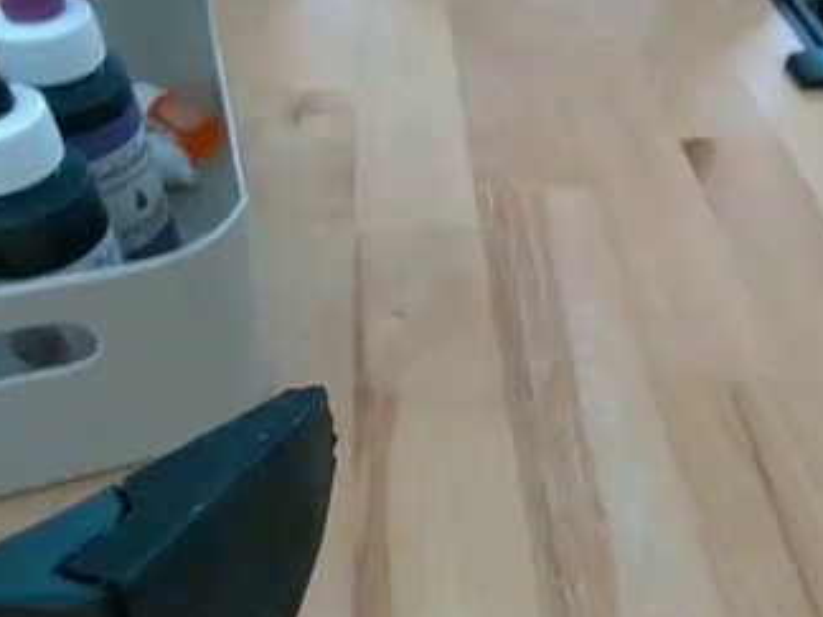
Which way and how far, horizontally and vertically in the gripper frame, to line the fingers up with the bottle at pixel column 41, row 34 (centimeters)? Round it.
left 14 centimeters, then up 4 centimeters
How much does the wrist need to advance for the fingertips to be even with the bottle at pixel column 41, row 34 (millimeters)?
123 millimeters
